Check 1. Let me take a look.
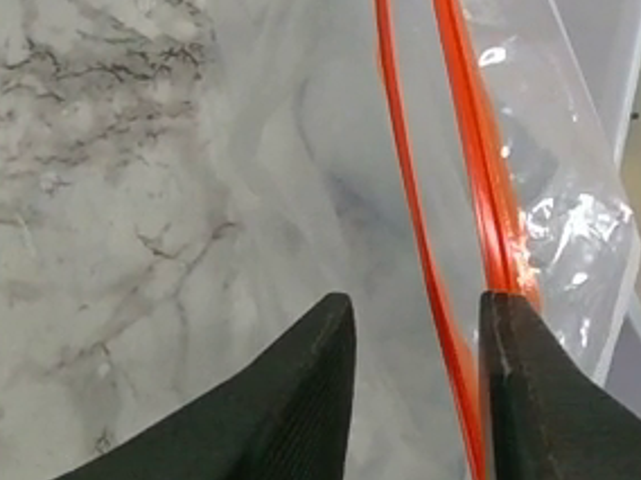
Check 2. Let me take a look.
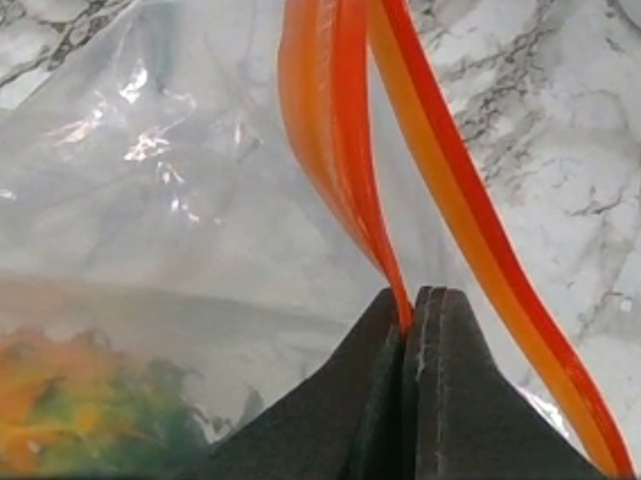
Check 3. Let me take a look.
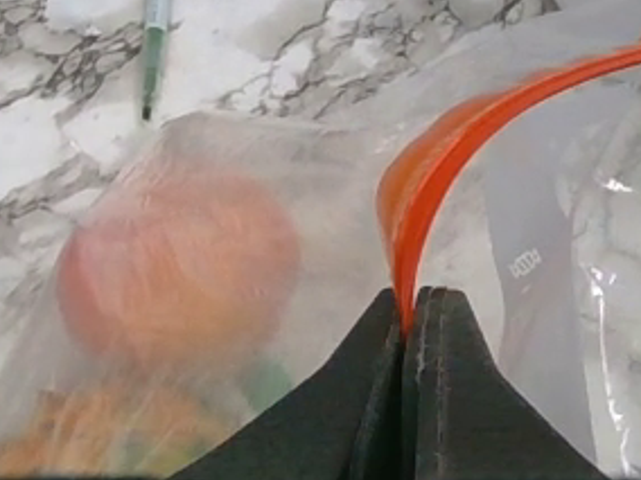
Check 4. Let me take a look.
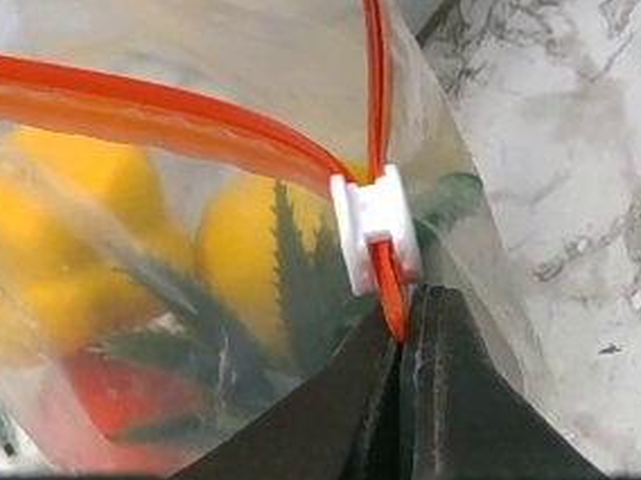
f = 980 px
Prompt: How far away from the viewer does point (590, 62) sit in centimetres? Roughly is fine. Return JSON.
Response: {"result_cm": 48}

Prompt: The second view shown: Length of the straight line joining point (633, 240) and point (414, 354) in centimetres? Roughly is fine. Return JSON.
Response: {"result_cm": 33}

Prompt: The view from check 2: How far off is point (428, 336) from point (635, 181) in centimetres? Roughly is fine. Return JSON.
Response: {"result_cm": 34}

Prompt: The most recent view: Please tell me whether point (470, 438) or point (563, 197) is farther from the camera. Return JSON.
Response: {"result": "point (563, 197)"}

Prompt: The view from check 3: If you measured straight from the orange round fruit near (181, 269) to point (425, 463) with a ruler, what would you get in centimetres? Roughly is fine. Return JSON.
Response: {"result_cm": 31}

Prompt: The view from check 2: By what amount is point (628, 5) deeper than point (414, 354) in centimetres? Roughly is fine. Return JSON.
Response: {"result_cm": 33}

